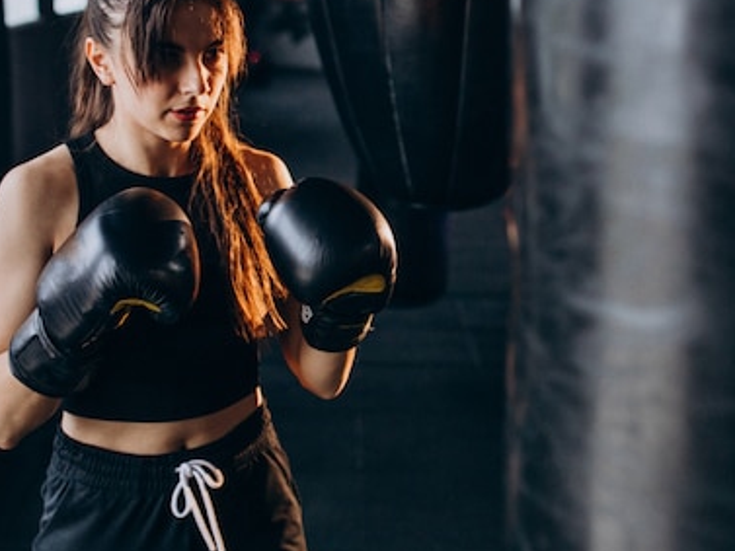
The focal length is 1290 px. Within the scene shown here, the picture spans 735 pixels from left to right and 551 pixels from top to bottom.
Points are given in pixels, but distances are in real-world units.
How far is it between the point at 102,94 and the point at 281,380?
3.26m

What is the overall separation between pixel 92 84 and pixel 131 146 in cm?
15

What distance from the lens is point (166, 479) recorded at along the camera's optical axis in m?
1.52

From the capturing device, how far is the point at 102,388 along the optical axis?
154 cm

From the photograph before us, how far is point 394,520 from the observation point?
3.55 meters

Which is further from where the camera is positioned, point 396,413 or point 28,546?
point 396,413

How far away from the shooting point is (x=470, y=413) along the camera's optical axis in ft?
14.7

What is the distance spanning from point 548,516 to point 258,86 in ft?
37.3

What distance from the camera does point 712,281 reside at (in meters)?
0.84

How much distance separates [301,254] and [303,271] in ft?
0.07

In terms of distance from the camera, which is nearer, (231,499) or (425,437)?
(231,499)

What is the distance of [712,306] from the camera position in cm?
85

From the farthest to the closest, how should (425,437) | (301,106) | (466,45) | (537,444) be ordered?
(301,106)
(425,437)
(466,45)
(537,444)

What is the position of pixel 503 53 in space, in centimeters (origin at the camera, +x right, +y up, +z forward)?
(28, 46, 266)

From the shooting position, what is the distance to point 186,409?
155 centimetres

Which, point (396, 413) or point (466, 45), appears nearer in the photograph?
point (466, 45)

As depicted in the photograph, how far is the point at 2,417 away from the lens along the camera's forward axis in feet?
4.98

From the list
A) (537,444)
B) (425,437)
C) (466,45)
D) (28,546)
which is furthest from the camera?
(425,437)

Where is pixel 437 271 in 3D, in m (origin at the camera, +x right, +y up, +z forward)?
(0.22, 0.01, 3.97)

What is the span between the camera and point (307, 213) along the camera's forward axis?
4.89ft

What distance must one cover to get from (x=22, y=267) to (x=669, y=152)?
910 millimetres

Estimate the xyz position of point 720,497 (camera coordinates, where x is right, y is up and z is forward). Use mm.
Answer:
(241, -152, 870)

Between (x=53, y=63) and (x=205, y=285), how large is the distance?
11.6 ft
